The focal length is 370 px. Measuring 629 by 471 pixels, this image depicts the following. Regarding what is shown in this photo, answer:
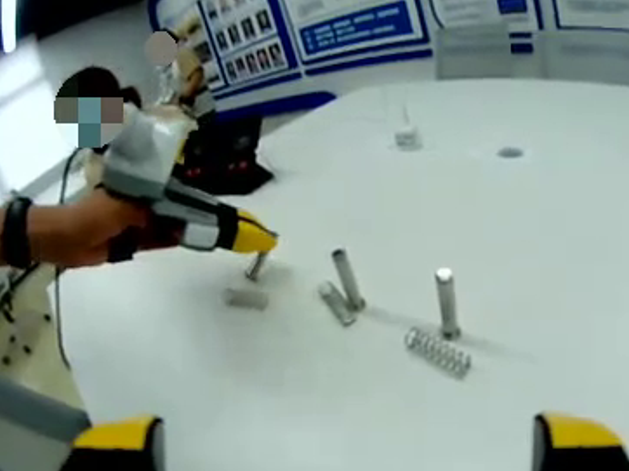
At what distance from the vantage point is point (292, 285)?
367 millimetres

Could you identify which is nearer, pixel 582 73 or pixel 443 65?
pixel 582 73

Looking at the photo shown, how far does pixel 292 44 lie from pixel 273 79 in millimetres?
455

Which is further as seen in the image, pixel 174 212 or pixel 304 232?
pixel 304 232

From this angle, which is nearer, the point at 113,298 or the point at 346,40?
the point at 113,298

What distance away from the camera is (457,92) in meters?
0.86

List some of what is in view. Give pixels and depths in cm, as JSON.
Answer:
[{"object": "spring", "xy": [440, 353], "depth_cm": 23.6}]

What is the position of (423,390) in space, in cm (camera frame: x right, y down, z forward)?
(7.1, 10.3, 21.9)

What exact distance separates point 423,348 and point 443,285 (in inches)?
2.15

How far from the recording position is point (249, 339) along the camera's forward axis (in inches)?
12.51

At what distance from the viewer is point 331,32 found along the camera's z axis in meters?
2.47

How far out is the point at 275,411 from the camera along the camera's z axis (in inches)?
9.56

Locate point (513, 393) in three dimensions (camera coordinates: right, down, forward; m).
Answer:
(0.124, 0.100, 0.190)

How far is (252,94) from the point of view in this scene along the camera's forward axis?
3.48 metres

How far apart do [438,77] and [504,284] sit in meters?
1.90

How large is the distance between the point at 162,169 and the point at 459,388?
0.28 m

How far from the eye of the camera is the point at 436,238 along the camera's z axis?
0.36 metres

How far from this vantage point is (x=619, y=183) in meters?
0.33
